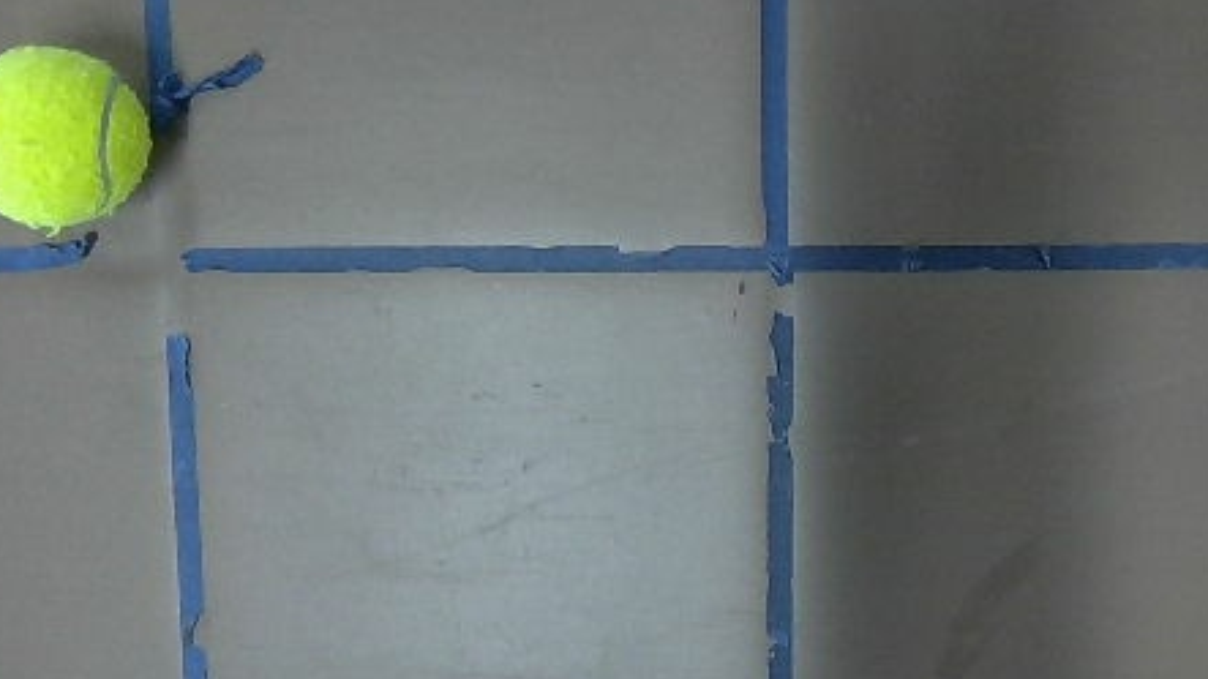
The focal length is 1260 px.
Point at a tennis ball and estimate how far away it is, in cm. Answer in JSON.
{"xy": [44, 143], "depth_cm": 44.2}
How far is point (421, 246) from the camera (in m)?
0.501
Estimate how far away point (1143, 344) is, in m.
0.500
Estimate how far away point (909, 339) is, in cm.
50.2
